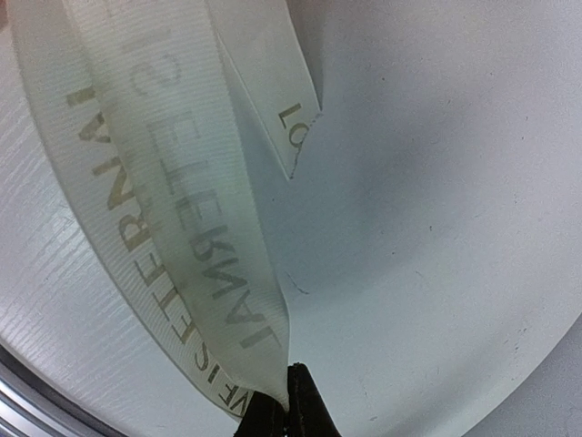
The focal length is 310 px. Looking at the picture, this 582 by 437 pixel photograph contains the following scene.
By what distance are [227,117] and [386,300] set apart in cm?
12.1

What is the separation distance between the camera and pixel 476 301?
18.7 cm

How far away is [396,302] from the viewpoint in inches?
6.36

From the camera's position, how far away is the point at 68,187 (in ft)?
0.33

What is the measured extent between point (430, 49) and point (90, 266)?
6.88 inches

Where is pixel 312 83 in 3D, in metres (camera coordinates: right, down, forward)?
(0.011, -0.052, 0.111)

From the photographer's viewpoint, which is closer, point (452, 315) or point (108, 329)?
point (108, 329)

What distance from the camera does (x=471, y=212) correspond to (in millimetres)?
156

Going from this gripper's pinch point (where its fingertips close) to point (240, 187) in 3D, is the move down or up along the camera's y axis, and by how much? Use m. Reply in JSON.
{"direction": "up", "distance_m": 0.063}

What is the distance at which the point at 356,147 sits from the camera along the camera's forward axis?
0.409 ft

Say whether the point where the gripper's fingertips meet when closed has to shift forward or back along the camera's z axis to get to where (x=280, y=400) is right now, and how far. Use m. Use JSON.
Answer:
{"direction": "back", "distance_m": 0.021}

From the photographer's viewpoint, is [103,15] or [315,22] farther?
[315,22]

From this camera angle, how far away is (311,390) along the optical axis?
2.96 inches

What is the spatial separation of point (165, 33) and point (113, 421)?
20.2 centimetres

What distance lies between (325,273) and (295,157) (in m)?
0.06

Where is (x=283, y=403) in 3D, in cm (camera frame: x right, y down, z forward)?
(0.0, 4.8, 7.2)

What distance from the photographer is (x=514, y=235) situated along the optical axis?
0.18m

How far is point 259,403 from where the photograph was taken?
2.74 inches

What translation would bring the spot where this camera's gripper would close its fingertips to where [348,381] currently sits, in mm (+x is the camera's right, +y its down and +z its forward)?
(38, 51, 82)

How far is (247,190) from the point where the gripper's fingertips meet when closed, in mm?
69

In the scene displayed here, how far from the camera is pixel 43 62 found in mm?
81

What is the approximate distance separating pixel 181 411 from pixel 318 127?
16.6 cm

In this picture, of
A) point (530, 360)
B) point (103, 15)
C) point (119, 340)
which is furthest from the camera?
point (530, 360)

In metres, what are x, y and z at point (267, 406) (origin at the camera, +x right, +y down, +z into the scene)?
(-0.004, 0.047, 0.069)

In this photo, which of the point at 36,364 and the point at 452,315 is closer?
the point at 36,364

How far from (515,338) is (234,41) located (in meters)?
0.33

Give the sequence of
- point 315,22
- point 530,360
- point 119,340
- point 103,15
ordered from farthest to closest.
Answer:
point 530,360, point 119,340, point 315,22, point 103,15
